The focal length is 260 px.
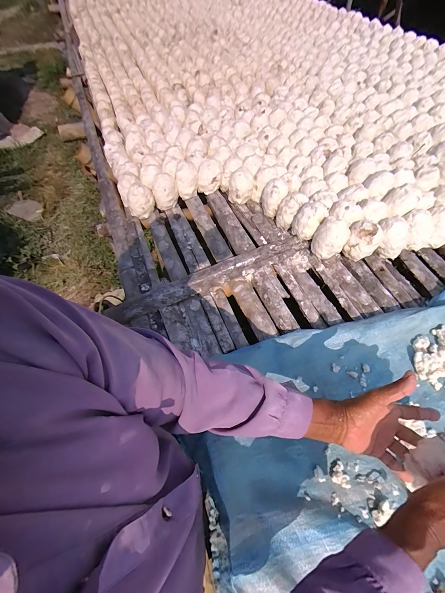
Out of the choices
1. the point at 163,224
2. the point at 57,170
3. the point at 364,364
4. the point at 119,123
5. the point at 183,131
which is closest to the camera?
the point at 364,364

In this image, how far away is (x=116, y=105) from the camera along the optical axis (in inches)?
45.62

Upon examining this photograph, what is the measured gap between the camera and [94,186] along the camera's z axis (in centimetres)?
192.5

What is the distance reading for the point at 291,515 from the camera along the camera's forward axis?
1.407ft

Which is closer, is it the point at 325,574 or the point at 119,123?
the point at 325,574

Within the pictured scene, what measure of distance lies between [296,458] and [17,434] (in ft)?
1.587

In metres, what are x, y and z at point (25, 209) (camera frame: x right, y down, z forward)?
(-1.300, -0.573, 1.744)

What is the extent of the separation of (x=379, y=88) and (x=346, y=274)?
97.6 centimetres

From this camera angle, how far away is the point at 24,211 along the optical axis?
5.712ft

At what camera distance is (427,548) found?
0.272m

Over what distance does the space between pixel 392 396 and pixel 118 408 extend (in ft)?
1.149

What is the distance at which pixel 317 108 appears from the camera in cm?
107.4

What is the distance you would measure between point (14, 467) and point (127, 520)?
9.4 cm

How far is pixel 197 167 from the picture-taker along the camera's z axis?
86.8cm

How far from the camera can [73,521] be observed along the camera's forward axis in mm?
152

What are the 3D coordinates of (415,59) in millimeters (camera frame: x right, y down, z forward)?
(917, -1131, 1256)

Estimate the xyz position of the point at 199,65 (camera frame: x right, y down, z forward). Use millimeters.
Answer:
(-123, -1224, 1400)

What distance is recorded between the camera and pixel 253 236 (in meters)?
0.822

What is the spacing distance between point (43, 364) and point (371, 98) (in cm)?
141.6

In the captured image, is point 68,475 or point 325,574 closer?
point 68,475

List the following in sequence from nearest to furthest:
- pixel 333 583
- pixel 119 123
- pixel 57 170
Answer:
pixel 333 583 < pixel 119 123 < pixel 57 170

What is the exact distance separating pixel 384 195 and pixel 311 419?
0.691 m

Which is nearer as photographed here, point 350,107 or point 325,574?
point 325,574
